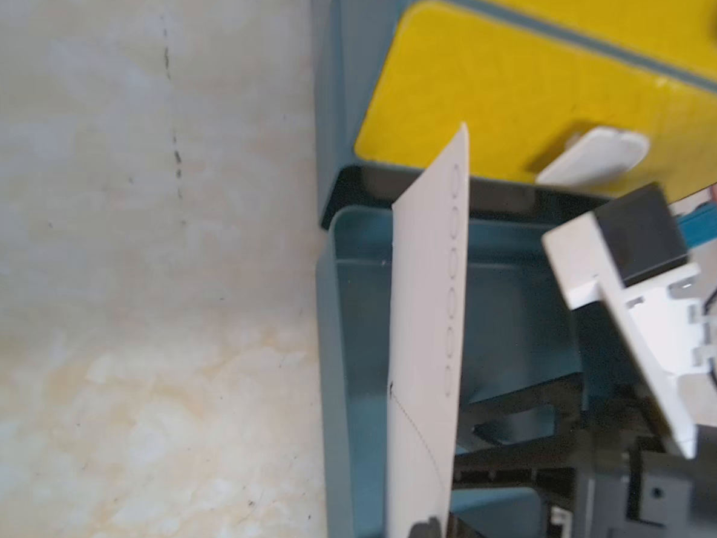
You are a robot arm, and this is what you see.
**Question:** which one is more distant the spot at pixel (137,336) or the spot at pixel (653,224)
A) the spot at pixel (137,336) B) the spot at pixel (653,224)
**Answer:** A) the spot at pixel (137,336)

**Question:** Can you measure the spot at pixel (653,224) to the spot at pixel (137,336)?
A) 4.6 in B) 8.6 in
**Answer:** B) 8.6 in

**Question:** Could you estimate how far the spot at pixel (301,530) is from the camera?
A) 13.8 in B) 4.2 in C) 7.7 in
**Answer:** C) 7.7 in

**Question:** depth from camera for the spot at pixel (297,488)
A) 4.2 in B) 2.2 in C) 7.8 in
**Answer:** C) 7.8 in

**Question:** How far into the scene is the spot at pixel (40,157), counting from the camera?
A) 8.3 in B) 11.6 in C) 5.9 in
**Answer:** A) 8.3 in

